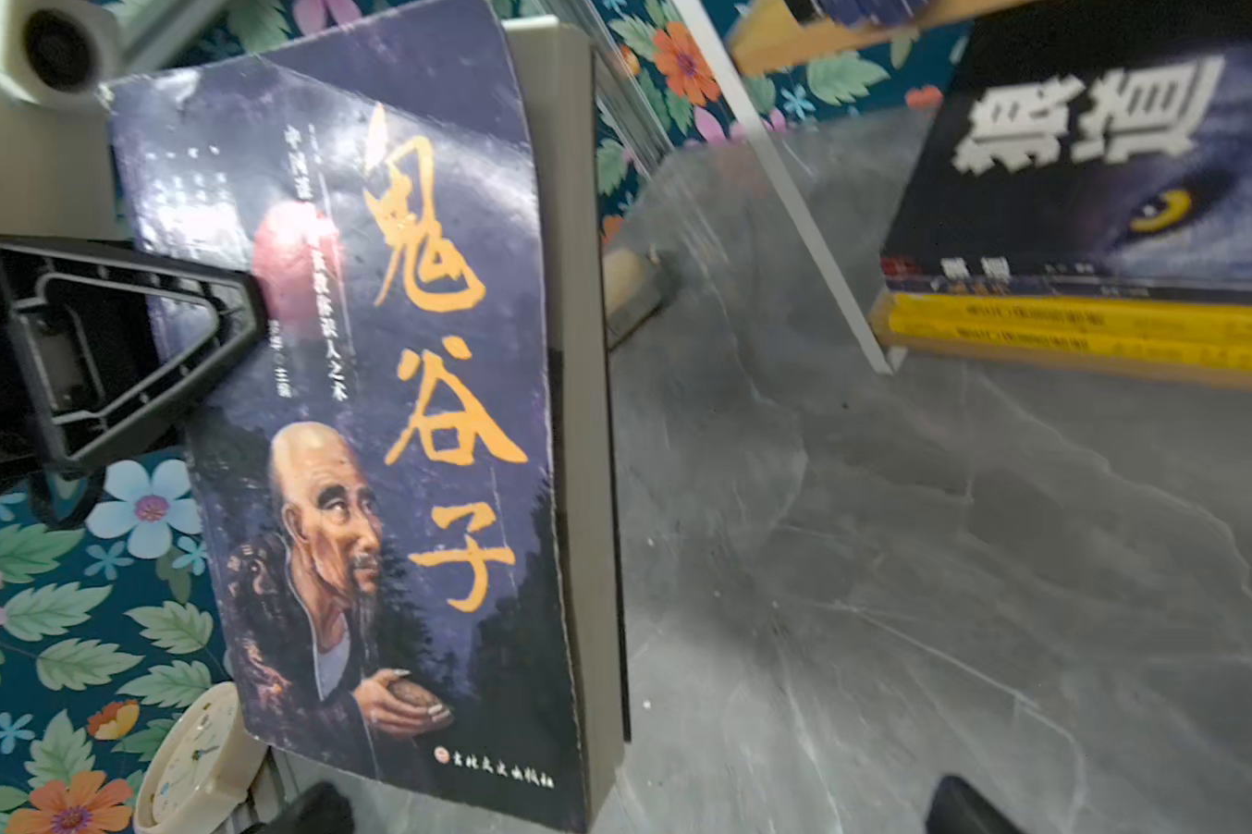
Compute the real length of the dark book at 334,162. Answer in inches. 8.3 inches
From the camera, how far is the dark book at 334,162, in inches? 6.4 inches
